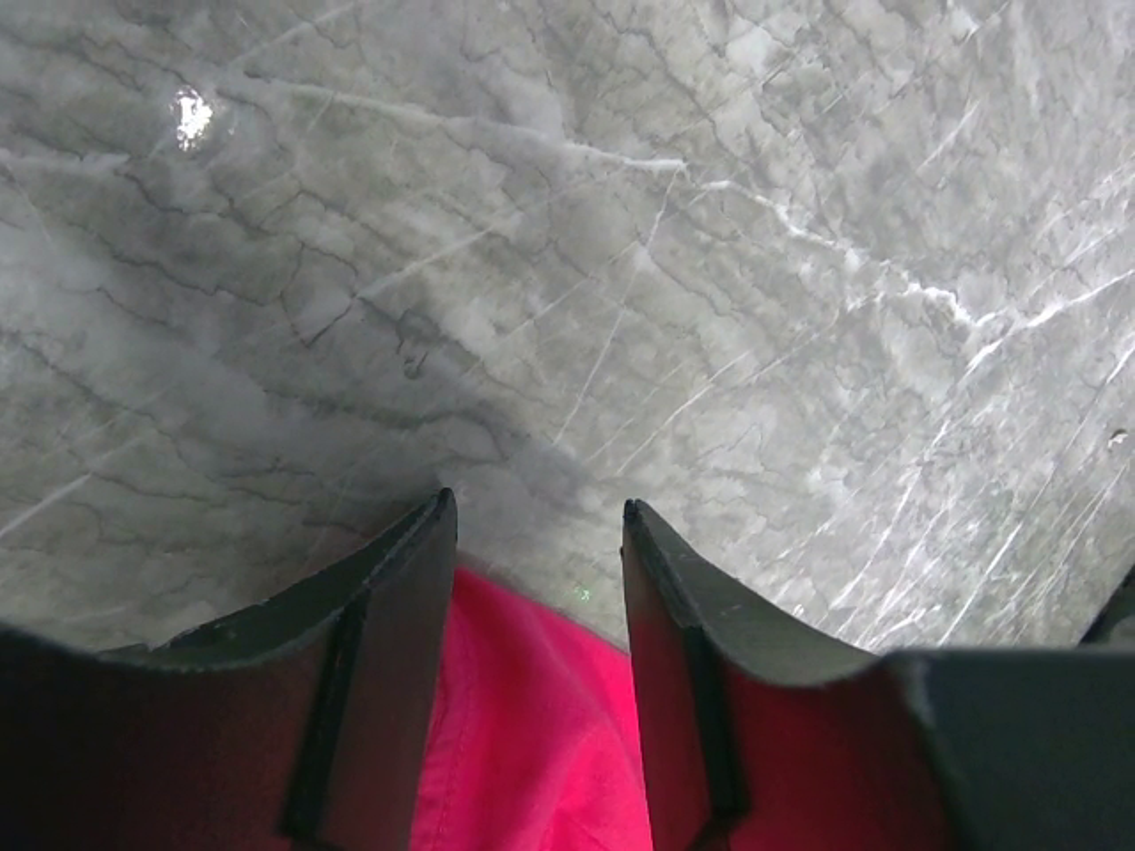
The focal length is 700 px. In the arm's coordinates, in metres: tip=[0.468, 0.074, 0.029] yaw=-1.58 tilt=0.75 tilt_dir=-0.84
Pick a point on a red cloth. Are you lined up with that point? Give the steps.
Red cloth: pixel (534, 763)
Spot straight below the gripper: (504, 486)
Gap right in the image: about 0.001 m
Gap up in the image: about -0.078 m
Image right, in the arm's axes = (cos(yaw), sin(yaw)) = (cos(-1.58), sin(-1.58)) = (-0.009, -1.000)
Image up, in the arm's axes = (-sin(yaw), cos(yaw)) = (1.000, -0.009)
Move = gap right * image right + gap up * image up = 0.001 * (-0.009, -1.000) + (-0.078) * (1.000, -0.009) = (-0.078, 0.000) m
New position = tip + move = (0.468, 0.074) + (-0.078, 0.000) = (0.390, 0.074) m
Distance to move = sqrt((-0.078)^2 + 0.000^2) = 0.078 m
Lined up (within 0.02 m)? 0.078 >= 0.02, so no
